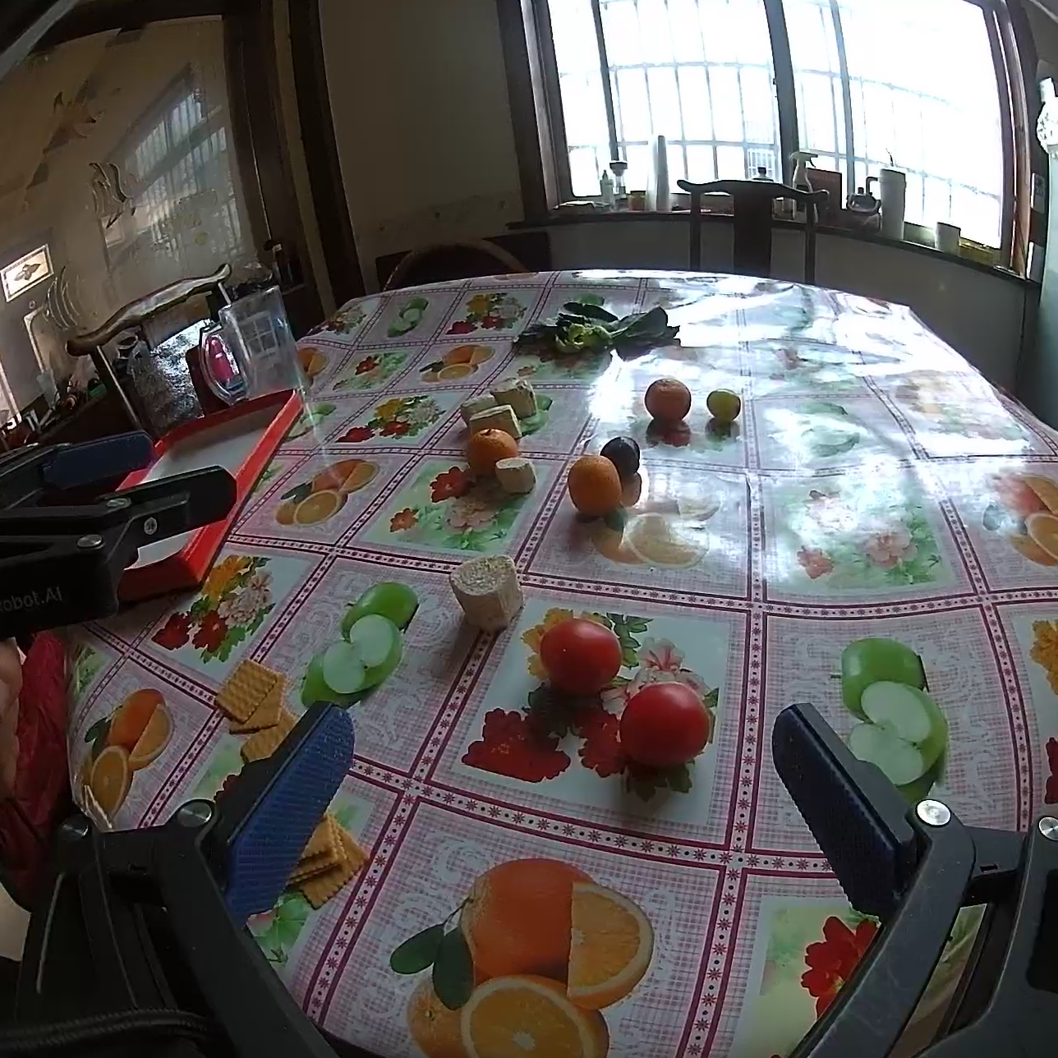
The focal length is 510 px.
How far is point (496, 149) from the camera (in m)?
1.378
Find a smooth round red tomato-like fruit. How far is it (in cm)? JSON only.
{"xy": [581, 652], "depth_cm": 19.5}
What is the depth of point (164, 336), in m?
0.711
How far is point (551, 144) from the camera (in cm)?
138.7
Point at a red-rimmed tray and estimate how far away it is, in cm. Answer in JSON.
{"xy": [239, 437], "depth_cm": 47.8}
